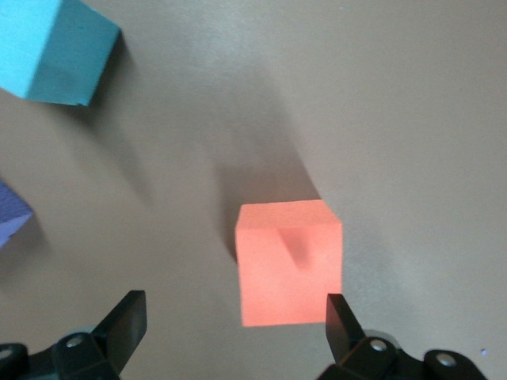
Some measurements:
Asked which side of the orange block at column 287, row 241 the blue block at column 57, row 43 is on, which answer would be the truth, right or left?
Answer:
left
If image x increased to the left instead, would the x of the blue block at column 57, row 43 minus the x of the orange block at column 287, row 241 be positive or negative?
Answer:
positive
If objects in the photo were listed from top to bottom, which of the orange block at column 287, row 241 or the blue block at column 57, row 43 would come earlier?
Answer:
the blue block
